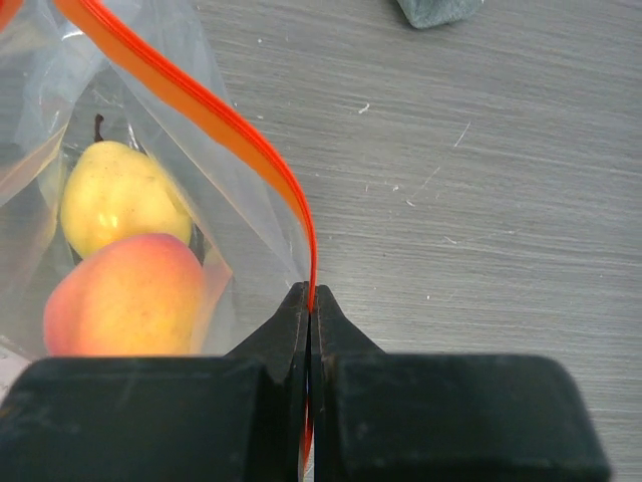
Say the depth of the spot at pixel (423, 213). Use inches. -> 13.3 inches
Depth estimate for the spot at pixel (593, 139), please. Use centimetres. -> 37.4 centimetres
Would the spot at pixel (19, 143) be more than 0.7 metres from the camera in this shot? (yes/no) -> no
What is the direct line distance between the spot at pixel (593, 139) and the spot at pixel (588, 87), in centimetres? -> 5.0 centimetres
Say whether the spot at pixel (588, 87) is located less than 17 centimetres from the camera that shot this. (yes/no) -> no
